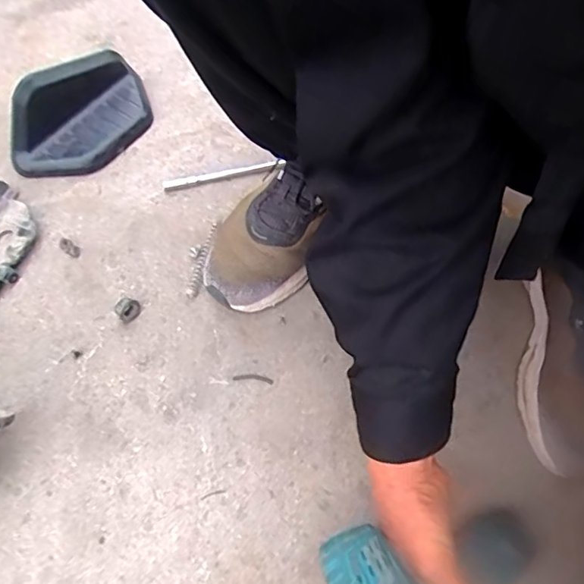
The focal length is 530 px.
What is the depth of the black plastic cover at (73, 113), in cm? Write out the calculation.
Endpoints: (10, 114), (153, 114)
Real size ≈ 17.2 cm
Size in pixels = 153 − 10 = 143 px
Distance = focal length × real size / size in pixels = 530 × 17.2 / 143 = 63.7 cm
